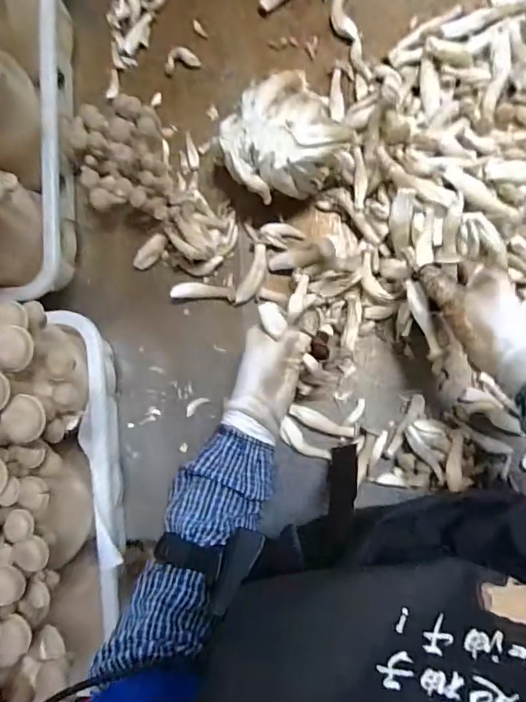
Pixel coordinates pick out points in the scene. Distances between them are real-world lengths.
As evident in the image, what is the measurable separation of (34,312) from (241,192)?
301mm

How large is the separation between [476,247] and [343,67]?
281 mm

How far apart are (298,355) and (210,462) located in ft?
0.443

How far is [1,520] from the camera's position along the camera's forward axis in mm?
388

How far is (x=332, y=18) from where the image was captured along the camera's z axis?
1.934ft

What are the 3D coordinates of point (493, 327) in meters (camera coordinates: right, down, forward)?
(0.196, -0.020, 0.404)

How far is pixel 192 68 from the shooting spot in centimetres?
62.3

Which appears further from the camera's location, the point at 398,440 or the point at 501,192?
the point at 398,440

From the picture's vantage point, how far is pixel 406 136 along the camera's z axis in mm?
526

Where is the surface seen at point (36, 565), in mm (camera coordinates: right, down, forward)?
(-185, 175, 389)

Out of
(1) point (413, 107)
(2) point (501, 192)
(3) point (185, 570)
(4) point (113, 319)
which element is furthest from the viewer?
(4) point (113, 319)

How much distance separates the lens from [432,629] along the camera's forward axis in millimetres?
261

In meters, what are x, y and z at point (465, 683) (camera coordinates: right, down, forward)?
(0.098, 0.161, 0.230)

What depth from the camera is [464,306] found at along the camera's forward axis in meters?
0.418

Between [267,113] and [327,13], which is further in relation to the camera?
[327,13]

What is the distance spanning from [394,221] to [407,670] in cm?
43.1

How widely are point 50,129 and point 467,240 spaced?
500 millimetres

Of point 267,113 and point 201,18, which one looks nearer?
point 267,113

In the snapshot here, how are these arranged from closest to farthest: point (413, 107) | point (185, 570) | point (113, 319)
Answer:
1. point (185, 570)
2. point (413, 107)
3. point (113, 319)

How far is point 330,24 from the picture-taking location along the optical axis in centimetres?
59.0

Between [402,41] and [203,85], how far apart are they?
25.2 cm

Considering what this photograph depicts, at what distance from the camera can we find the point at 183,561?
410 millimetres

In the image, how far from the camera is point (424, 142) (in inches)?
20.48
